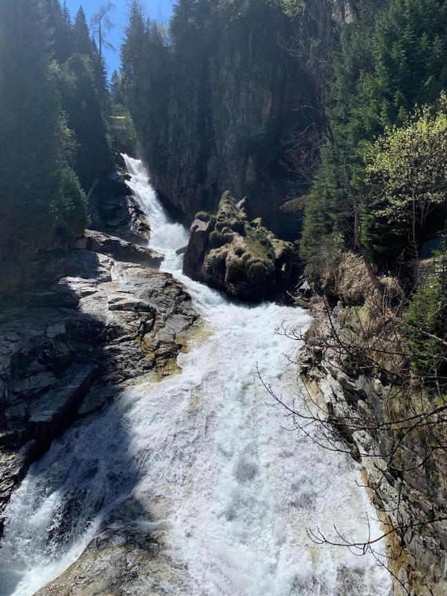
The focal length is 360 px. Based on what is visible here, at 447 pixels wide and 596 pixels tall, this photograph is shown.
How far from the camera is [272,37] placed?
106 feet

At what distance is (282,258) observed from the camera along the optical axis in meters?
22.8

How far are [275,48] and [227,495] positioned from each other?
36.3m

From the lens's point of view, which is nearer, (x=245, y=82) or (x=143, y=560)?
(x=143, y=560)

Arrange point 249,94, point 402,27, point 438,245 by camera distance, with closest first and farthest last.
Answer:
point 438,245, point 402,27, point 249,94

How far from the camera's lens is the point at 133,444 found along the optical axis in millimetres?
11473

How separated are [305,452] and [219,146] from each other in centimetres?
3095

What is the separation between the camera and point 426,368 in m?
8.60

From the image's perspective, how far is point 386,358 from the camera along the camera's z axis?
10717 mm

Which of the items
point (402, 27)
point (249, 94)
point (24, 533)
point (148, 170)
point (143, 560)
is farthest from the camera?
point (148, 170)

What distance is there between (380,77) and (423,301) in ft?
40.4

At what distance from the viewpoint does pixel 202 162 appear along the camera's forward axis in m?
35.8

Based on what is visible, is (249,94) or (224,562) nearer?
(224,562)

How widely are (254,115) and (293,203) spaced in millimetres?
13774

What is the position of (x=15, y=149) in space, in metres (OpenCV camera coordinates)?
(-10.73, -7.70, 18.30)

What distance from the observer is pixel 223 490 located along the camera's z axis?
9935 mm

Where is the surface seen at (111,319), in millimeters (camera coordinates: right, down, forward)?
(-5264, 1007, 16782)

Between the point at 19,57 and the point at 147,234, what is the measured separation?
1537 centimetres

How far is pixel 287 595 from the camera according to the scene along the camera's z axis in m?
7.99

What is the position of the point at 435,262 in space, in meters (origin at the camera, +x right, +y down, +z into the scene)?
(5.62, -0.96, 9.54)

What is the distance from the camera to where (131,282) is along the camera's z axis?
2022 cm

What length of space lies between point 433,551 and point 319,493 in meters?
2.90
